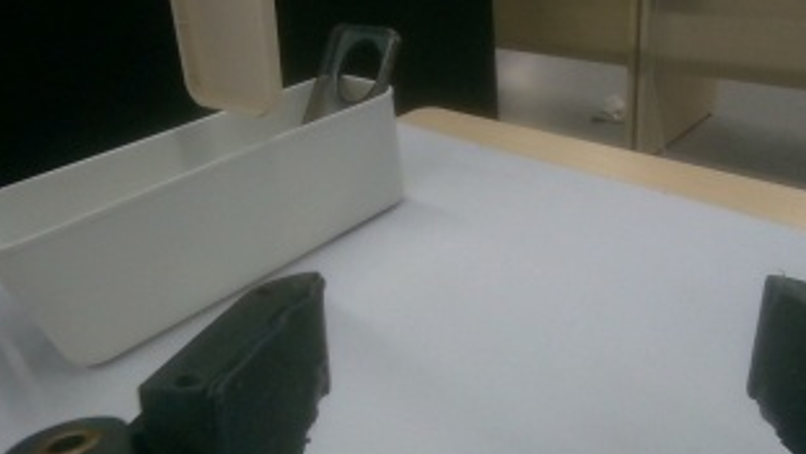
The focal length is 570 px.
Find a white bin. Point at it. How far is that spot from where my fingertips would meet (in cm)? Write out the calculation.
Where the fingertips would meet: at (533, 297), depth: about 11.2 cm
White bin: at (133, 234), depth: about 32.5 cm
Ahead = object depth - fingertip depth = 32.5 - 11.2 = 21.3 cm
Right of the fingertips: about -21.5 cm
Down from the fingertips: about -2.4 cm
Distance = sqrt(ahead^2 + right^2 + down^2) = sqrt(21.3^2 + (-21.5)^2 + (-2.4)^2) = 30.4 cm
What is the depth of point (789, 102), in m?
2.29
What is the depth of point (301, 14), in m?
1.05
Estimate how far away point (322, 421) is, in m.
0.29
